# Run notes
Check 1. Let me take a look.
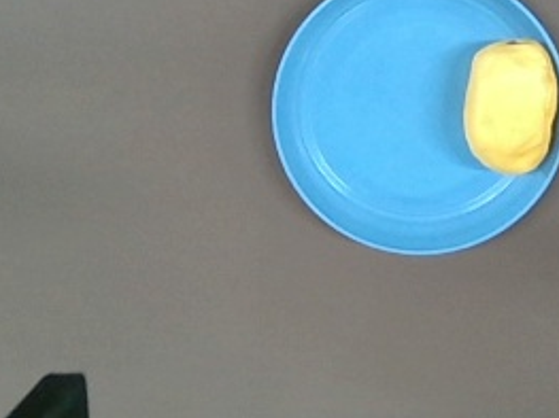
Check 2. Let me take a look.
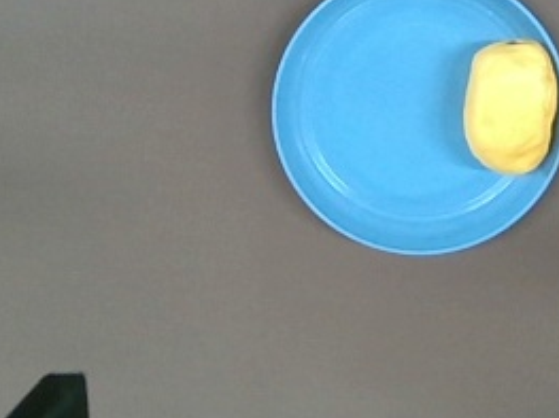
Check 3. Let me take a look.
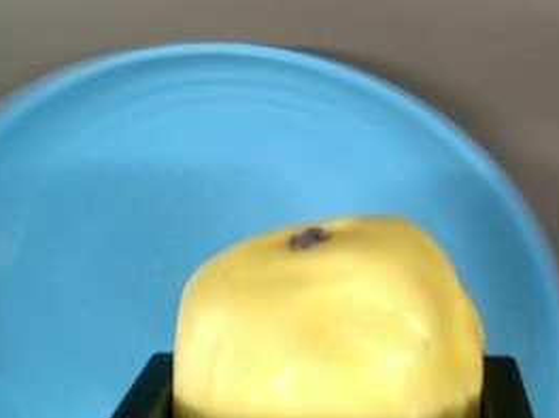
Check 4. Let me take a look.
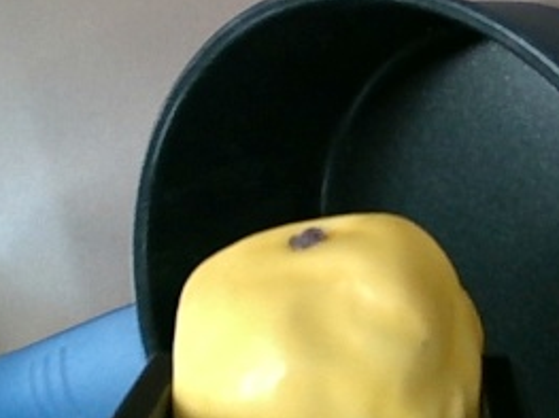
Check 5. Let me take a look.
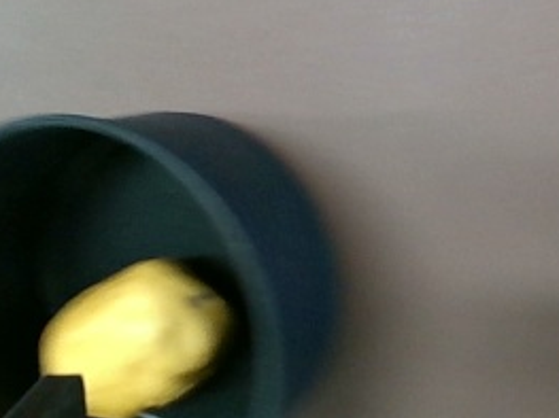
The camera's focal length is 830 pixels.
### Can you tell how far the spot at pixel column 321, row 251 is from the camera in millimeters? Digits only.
358

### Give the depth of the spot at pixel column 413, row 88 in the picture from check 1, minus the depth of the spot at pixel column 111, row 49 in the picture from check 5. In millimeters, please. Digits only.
151

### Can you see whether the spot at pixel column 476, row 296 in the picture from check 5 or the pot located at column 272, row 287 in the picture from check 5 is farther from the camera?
spot at pixel column 476, row 296 in the picture from check 5

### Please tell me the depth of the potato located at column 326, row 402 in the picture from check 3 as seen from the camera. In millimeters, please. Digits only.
142

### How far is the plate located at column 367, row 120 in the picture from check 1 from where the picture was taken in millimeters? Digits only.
568

